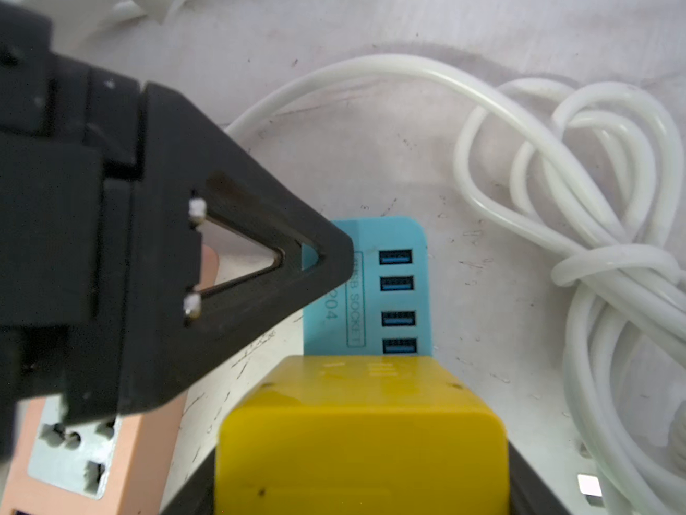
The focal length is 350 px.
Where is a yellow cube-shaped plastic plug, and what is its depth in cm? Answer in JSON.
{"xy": [350, 421], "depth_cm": 7.1}
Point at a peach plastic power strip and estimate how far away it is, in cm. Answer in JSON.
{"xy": [79, 477], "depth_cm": 13.8}
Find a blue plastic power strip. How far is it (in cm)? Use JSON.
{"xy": [366, 292], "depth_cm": 13.7}
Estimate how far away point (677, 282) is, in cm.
12.4
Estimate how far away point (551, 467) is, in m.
0.150
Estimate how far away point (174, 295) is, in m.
0.082
